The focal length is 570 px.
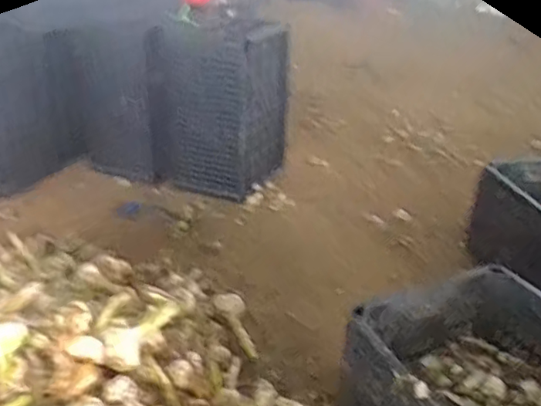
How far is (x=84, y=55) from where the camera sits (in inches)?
59.03

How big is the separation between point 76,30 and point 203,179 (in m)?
0.507

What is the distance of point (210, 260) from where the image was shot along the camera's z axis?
127.7 centimetres

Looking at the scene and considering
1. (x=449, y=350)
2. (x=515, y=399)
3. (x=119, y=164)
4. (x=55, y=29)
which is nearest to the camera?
(x=515, y=399)

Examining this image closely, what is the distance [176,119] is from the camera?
1482 mm

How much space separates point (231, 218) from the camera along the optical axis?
143.8 centimetres

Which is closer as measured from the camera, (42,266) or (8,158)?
(42,266)

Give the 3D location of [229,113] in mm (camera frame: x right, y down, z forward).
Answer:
(-102, -223, 1406)

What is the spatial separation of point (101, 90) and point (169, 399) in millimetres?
1035

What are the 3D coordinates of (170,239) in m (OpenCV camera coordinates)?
(-0.246, 0.091, 1.400)

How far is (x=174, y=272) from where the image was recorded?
1164 mm

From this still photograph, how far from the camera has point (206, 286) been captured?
1.220 m

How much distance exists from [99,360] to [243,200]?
84.2 centimetres

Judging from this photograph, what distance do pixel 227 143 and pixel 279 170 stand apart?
260 millimetres

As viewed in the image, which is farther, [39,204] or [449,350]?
[39,204]

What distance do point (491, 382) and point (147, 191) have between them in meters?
1.077

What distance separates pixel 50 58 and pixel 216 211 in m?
0.602

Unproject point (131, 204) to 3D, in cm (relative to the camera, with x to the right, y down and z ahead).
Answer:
(-37.0, 0.5, 150.9)

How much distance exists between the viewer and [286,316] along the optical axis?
1.123 meters

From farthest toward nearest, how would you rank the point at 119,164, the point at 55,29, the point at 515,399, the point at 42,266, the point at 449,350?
the point at 119,164 → the point at 55,29 → the point at 42,266 → the point at 449,350 → the point at 515,399

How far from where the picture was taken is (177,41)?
4.664 feet

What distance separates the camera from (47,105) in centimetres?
154.9

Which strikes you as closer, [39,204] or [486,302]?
[486,302]
